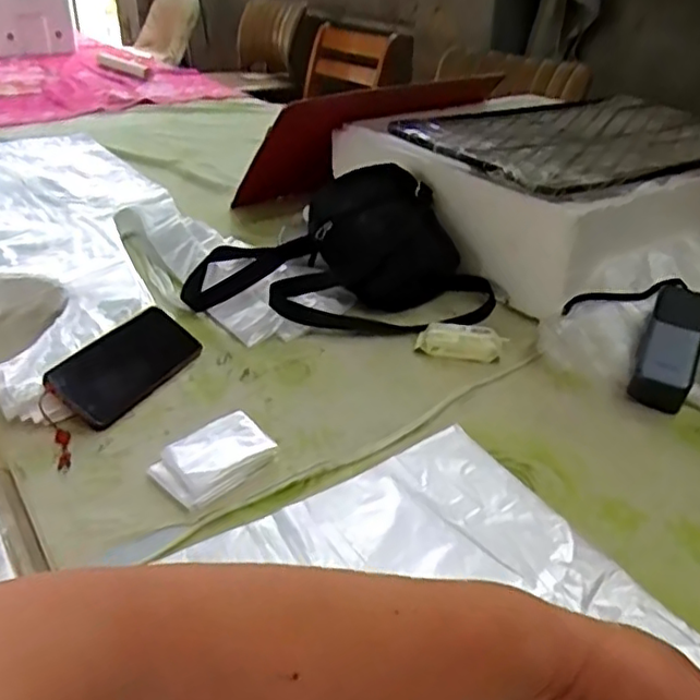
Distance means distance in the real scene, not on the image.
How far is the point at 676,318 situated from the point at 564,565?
12.36 inches

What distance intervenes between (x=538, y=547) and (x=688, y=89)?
198.4 cm

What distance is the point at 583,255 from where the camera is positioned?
0.759m

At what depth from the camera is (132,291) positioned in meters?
0.795

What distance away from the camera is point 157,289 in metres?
0.888

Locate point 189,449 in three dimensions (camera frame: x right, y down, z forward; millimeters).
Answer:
(-144, 89, 601)

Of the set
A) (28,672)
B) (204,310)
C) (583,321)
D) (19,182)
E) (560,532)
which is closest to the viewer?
(28,672)

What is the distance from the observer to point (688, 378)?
0.655 m

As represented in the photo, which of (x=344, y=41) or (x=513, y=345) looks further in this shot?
(x=344, y=41)

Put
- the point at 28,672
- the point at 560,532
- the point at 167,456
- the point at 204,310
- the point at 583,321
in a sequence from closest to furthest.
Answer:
the point at 28,672, the point at 560,532, the point at 167,456, the point at 583,321, the point at 204,310

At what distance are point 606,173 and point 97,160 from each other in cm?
90.8

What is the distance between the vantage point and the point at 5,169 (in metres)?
1.224

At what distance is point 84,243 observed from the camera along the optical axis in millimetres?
907

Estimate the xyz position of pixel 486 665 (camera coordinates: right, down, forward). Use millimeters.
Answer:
(61, 141, 300)

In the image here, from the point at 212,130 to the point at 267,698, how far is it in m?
1.407

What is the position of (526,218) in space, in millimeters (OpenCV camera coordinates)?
(203, -151, 775)

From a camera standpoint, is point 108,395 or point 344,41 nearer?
point 108,395

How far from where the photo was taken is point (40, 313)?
0.777 metres

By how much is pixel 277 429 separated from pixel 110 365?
0.202m

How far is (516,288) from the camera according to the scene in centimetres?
82.7

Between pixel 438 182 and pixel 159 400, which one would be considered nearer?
pixel 159 400

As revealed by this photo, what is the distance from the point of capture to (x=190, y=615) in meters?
0.250

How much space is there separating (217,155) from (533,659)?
4.308ft
